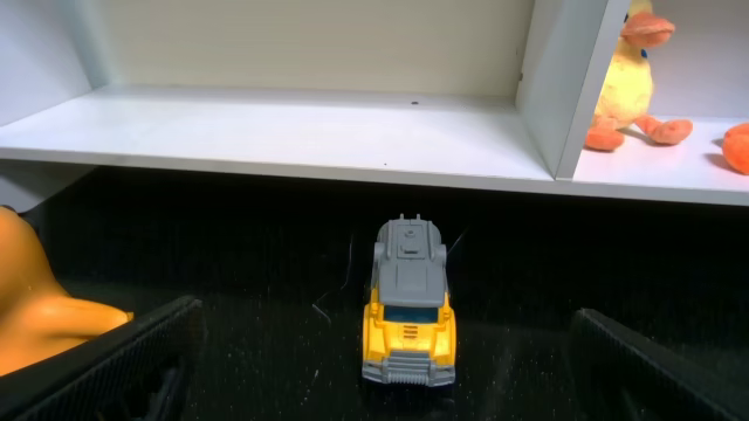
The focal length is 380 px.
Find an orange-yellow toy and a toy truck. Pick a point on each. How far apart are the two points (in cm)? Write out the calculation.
Orange-yellow toy: at (50, 322), depth: about 19.5 cm
Toy truck: at (410, 316), depth: about 22.2 cm
Offset across the image: about 18.9 cm
Depth offset = 22.2 - 19.5 = 2.7 cm
Straight-line distance = sqrt(offset across the image^2 + depth offset^2) = sqrt(18.9^2 + 2.7^2) = 19.1 cm
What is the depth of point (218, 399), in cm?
23.9
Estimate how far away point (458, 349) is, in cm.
26.8
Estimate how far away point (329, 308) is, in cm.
30.2
